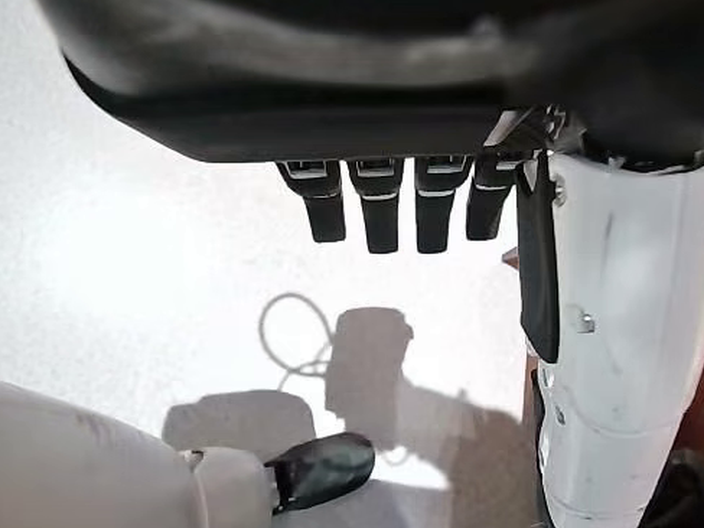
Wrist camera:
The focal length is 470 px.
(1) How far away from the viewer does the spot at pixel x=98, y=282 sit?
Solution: 526 mm
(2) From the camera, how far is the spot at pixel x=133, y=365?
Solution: 498 mm
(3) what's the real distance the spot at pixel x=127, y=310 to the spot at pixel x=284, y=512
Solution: 262 mm
